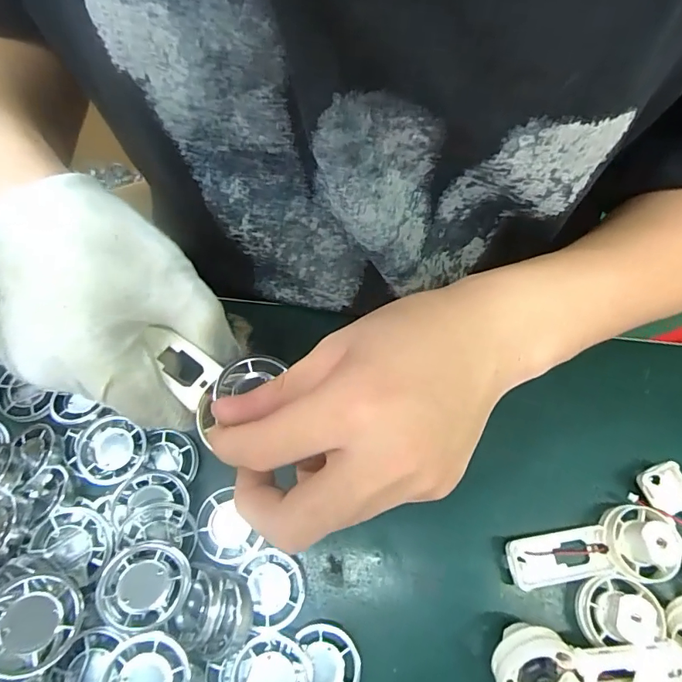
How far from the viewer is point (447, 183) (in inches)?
9.28

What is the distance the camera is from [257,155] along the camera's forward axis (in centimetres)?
22.2

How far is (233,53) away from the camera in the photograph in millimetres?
174

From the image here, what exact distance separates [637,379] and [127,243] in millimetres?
311

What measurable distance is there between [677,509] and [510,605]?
4.40 inches

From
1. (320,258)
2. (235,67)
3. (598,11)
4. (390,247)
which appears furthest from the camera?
(320,258)

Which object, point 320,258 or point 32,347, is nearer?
point 32,347

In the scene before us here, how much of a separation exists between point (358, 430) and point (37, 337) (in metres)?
0.129

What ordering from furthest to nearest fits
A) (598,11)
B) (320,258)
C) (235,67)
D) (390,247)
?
(320,258) > (390,247) > (235,67) > (598,11)

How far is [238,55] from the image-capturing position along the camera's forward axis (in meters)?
0.174

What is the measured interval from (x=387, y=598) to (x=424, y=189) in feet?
0.728

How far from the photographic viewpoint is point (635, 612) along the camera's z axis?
225 millimetres

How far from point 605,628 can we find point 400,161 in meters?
0.257

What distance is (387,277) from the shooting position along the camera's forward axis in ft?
0.853

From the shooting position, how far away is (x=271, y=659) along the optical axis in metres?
0.226

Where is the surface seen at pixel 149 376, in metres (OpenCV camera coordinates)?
(-0.080, 0.015, 0.192)

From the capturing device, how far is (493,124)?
7.29 inches

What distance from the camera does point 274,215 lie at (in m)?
0.257

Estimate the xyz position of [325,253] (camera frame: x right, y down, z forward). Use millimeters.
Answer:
(-9, -52, 274)

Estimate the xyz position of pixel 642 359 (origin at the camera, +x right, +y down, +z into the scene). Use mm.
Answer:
(201, 12, 307)

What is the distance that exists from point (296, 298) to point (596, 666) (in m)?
0.252

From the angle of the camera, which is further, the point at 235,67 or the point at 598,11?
the point at 235,67

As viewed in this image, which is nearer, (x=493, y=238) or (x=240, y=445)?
(x=240, y=445)
